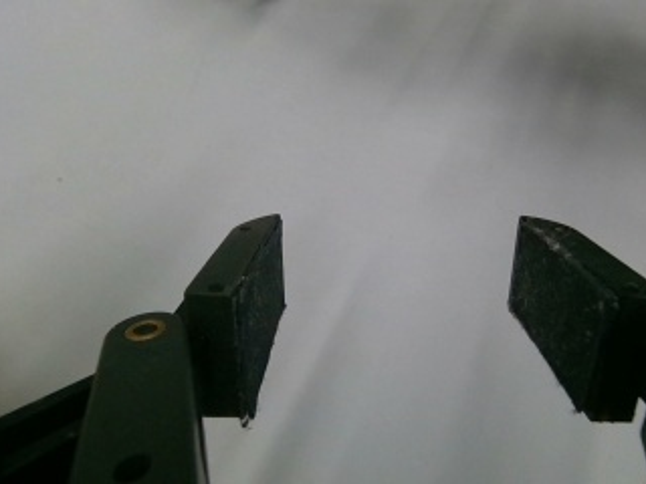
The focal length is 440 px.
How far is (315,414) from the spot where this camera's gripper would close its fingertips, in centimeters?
8.6

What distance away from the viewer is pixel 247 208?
203 millimetres

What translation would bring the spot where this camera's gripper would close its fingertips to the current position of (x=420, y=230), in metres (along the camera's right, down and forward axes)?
(0.029, -0.007, 0.099)

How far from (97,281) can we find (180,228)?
0.038m

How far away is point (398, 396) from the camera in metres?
0.172

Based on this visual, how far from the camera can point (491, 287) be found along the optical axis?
0.200 metres

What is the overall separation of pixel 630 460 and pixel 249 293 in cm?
18.5

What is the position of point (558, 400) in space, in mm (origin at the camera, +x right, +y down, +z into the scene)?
(100, 68, 179)

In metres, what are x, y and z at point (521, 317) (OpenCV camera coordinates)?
(0.046, 0.017, 0.098)

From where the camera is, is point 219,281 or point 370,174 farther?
point 370,174

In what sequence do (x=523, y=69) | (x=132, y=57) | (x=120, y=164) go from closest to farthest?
(x=120, y=164)
(x=132, y=57)
(x=523, y=69)

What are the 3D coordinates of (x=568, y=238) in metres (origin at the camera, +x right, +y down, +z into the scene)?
(0.052, -0.001, 0.088)

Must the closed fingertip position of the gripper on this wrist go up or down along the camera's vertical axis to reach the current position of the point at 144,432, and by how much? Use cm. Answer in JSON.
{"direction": "down", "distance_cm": 2.0}

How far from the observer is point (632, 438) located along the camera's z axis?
174 millimetres

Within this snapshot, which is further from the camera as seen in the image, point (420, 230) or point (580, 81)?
point (580, 81)

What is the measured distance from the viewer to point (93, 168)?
0.203 meters

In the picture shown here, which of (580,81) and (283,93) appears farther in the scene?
(580,81)

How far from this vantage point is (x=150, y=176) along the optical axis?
20.5 centimetres

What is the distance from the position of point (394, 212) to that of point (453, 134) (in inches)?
2.63

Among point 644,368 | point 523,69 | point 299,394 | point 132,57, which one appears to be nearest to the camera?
point 644,368

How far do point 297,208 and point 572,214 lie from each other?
0.148 meters

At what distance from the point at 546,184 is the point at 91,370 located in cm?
23.2

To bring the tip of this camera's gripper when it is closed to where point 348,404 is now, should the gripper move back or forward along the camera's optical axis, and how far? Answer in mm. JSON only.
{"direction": "forward", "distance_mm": 58}

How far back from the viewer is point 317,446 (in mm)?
160

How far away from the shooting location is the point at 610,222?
227mm

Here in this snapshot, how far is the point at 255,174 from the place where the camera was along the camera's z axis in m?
0.212

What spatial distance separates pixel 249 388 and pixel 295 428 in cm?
9.2
